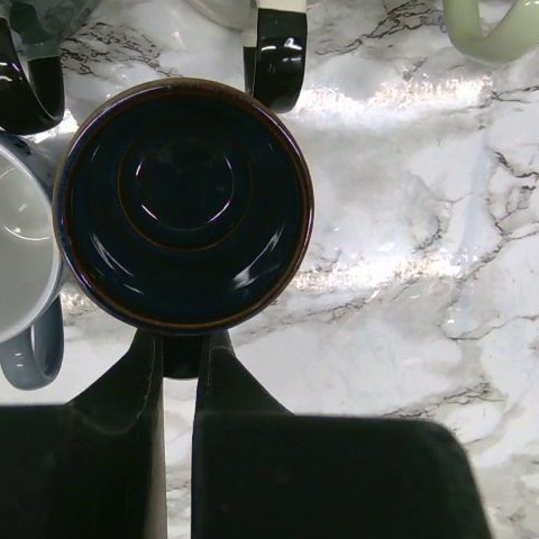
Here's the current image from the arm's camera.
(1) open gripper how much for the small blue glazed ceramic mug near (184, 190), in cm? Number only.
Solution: 6.3
